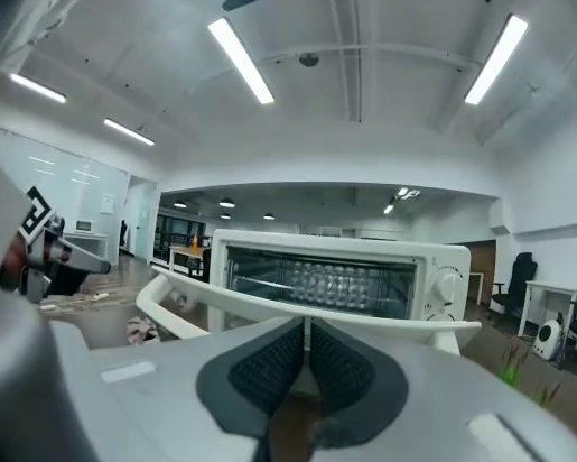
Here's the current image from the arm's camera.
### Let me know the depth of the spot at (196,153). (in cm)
336.2

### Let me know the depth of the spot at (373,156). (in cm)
210.3

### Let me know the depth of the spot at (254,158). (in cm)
280.9

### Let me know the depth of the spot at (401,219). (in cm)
312.9

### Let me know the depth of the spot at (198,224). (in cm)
474.2

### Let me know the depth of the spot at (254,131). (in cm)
276.7

